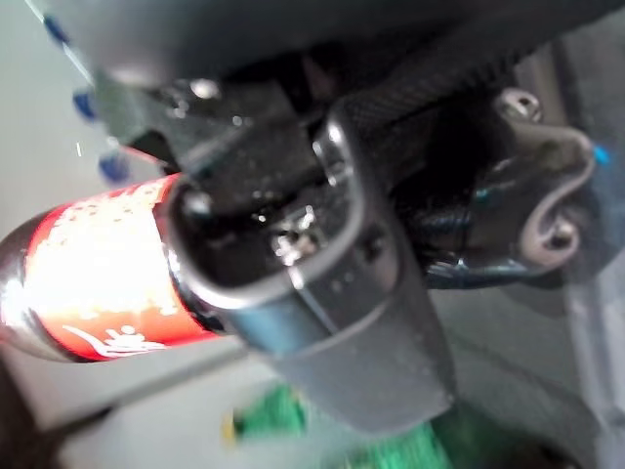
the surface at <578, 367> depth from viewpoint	31.3 centimeters
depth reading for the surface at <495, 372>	33.6 centimeters
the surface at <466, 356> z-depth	34.5 centimeters
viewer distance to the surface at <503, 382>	33.4 centimeters
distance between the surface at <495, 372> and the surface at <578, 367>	6.8 centimeters
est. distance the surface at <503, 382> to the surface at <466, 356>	3.8 centimeters
